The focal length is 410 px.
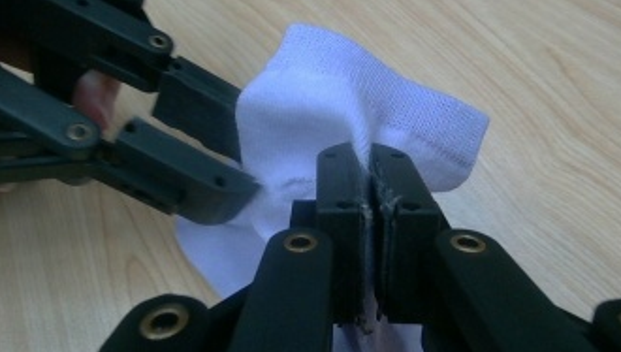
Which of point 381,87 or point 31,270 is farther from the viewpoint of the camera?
point 31,270

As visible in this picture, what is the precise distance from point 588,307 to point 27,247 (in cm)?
23.1

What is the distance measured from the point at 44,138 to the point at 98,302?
9.2 cm

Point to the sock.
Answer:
[349,110]

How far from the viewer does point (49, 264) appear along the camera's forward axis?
7.13 inches

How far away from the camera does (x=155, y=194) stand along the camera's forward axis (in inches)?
4.79

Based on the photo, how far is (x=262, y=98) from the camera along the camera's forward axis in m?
0.10

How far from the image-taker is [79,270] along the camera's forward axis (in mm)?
178

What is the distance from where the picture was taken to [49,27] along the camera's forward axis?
0.12 meters

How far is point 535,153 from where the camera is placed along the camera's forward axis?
178 millimetres

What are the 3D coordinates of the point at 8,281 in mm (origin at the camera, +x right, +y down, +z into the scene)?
(-130, 45, 179)

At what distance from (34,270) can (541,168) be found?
224mm

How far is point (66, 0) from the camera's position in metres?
0.12

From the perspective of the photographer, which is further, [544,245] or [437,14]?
[437,14]

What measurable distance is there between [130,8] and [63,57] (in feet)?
0.09

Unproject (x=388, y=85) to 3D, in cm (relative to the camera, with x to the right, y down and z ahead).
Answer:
(2.1, -2.5, 11.1)

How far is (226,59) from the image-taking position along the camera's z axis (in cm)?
23.4

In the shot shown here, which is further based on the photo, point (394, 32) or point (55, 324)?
point (394, 32)
